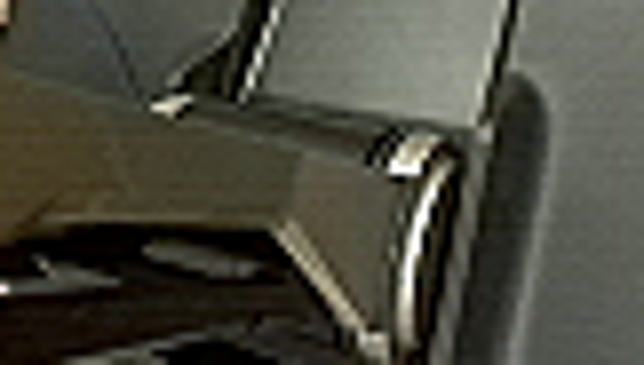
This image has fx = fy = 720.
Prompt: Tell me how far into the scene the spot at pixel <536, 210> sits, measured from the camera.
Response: 15.5 inches

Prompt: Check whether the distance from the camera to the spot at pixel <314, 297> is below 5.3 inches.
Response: nope

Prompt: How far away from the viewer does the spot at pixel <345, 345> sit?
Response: 15.0 inches

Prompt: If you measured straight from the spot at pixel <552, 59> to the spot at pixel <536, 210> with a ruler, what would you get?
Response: 3.5 inches

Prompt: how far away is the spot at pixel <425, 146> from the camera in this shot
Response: 14.9 inches

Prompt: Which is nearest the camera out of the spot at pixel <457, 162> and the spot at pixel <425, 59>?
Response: the spot at pixel <457, 162>

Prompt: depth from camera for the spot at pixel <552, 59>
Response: 15.9 inches

